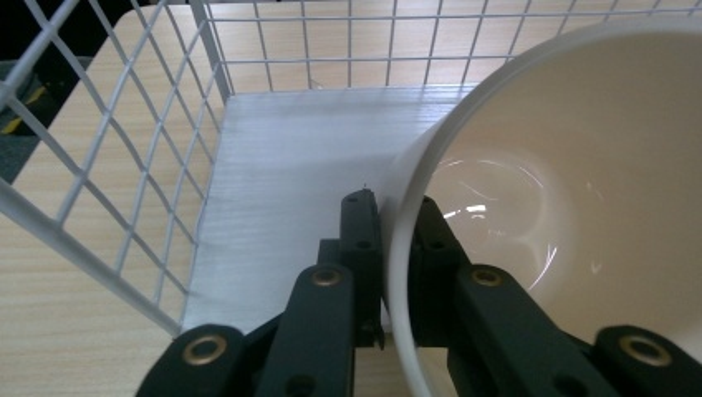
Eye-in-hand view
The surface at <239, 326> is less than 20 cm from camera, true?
yep
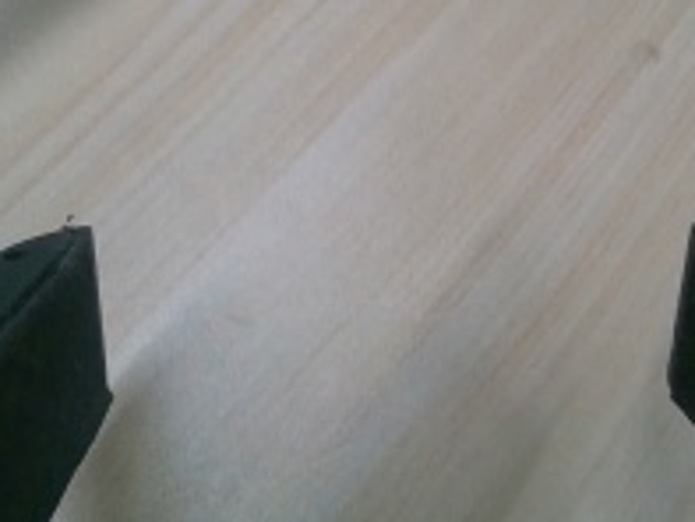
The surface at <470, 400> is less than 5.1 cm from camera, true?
nope
